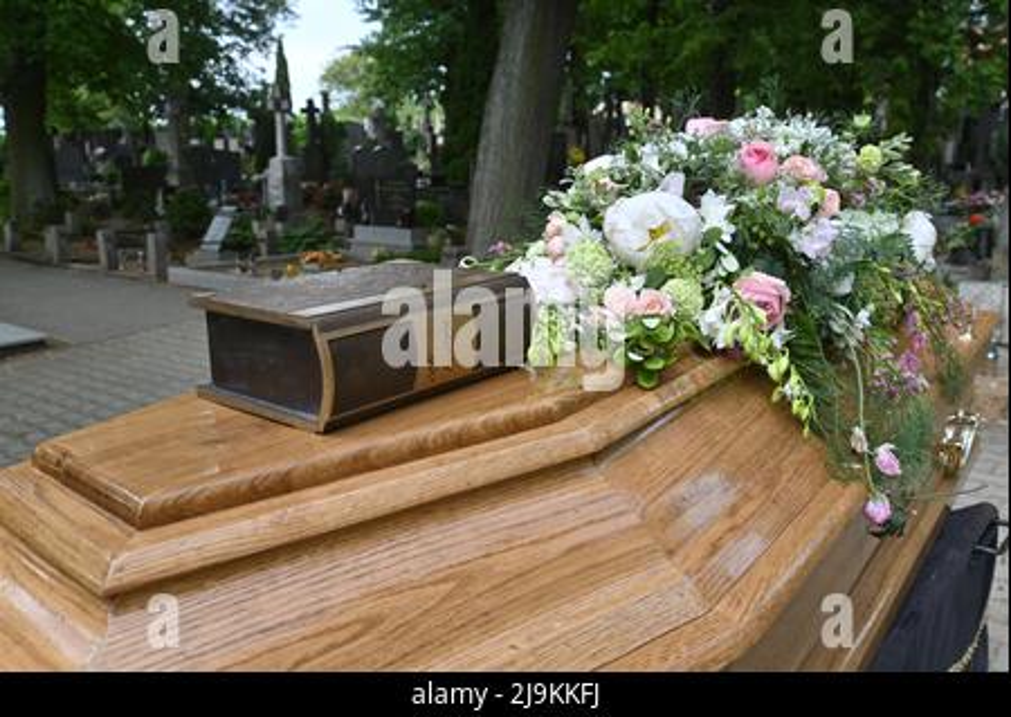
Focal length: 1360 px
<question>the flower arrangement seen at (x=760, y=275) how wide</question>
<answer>0.55 m</answer>
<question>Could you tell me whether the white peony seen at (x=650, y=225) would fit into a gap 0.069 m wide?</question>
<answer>No</answer>
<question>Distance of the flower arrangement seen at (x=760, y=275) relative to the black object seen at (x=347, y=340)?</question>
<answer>0.56 m</answer>
